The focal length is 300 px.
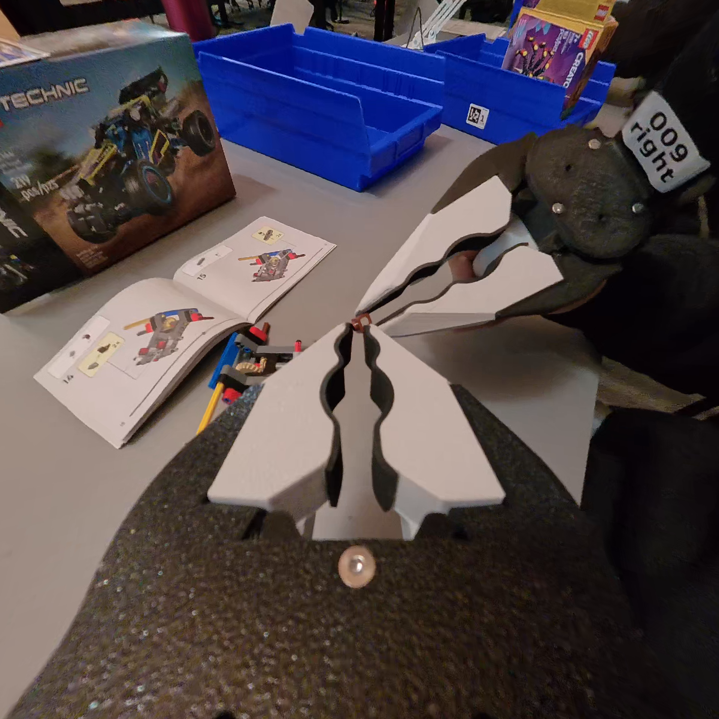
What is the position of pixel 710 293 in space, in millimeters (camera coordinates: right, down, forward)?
(243, -45, 209)

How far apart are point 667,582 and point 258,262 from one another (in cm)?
37.4

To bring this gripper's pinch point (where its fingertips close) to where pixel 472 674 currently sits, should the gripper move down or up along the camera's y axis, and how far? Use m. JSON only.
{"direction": "down", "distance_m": 0.056}

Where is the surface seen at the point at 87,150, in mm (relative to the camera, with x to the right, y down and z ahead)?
(-221, -170, 245)

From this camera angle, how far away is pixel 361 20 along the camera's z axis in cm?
361.1

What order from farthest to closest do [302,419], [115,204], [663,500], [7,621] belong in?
[115,204] → [663,500] → [7,621] → [302,419]

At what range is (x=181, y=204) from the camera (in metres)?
0.328

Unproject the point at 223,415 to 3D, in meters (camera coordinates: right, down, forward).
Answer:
(-0.038, 0.016, 0.085)

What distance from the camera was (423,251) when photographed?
5.98 inches

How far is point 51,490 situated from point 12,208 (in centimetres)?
21.1

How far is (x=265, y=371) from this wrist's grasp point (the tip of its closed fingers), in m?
0.105

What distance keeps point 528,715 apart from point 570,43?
2.461 feet

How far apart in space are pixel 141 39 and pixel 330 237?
0.212 meters

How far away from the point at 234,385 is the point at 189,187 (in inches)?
9.90

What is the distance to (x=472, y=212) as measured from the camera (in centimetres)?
15.5

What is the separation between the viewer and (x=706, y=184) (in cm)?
73.1

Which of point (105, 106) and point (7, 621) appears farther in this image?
point (105, 106)

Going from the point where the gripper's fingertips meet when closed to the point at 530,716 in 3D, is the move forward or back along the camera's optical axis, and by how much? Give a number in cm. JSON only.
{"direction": "back", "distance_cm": 11.6}

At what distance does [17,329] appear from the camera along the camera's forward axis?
10.02 inches

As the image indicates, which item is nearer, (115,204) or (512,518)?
(512,518)

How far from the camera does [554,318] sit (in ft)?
0.900

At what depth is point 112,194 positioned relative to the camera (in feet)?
0.895

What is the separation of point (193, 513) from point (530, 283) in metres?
0.166

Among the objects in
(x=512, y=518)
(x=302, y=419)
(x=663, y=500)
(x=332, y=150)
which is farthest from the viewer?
(x=332, y=150)

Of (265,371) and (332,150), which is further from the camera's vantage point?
(332,150)

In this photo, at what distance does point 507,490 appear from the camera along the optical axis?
6.6 cm

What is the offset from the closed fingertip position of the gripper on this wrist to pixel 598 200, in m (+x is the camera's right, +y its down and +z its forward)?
(0.122, -0.066, 0.001)
